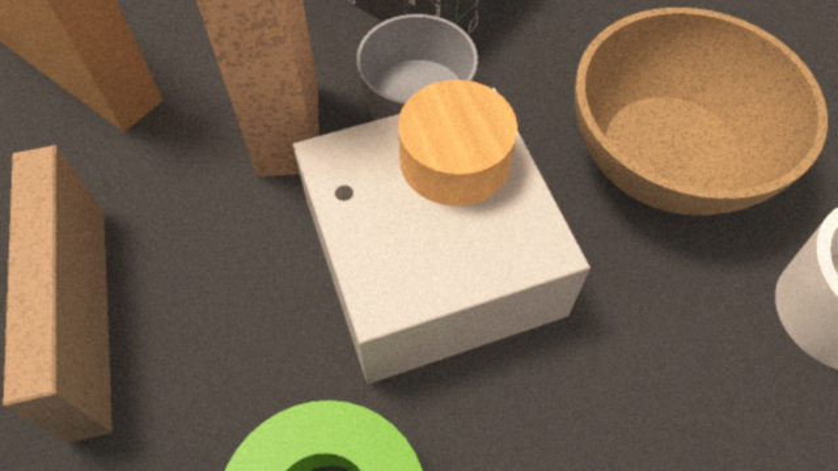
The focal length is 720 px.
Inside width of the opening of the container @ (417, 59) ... 2 inches
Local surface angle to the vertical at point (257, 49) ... 0°
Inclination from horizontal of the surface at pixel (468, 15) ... 90°
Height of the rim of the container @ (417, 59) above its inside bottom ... 1 inch
